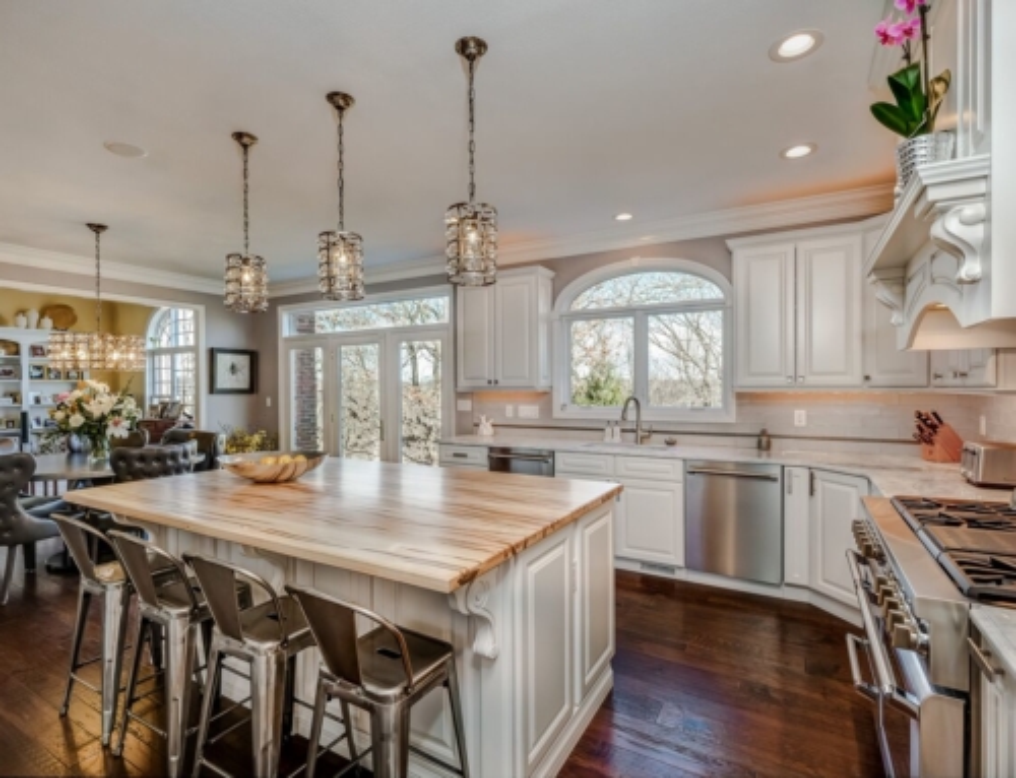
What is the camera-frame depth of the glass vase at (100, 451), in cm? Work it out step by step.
Opposite edges: (99, 435), (99, 462)
Actual span parallel to the image plane ≈ 21.5 cm
Apparent span = 462 - 435 = 27 px
Focal length ≈ 520 px
Distance from the camera = focal length × actual span / apparent span = 520 × 21.5 / 27 = 414.1 cm
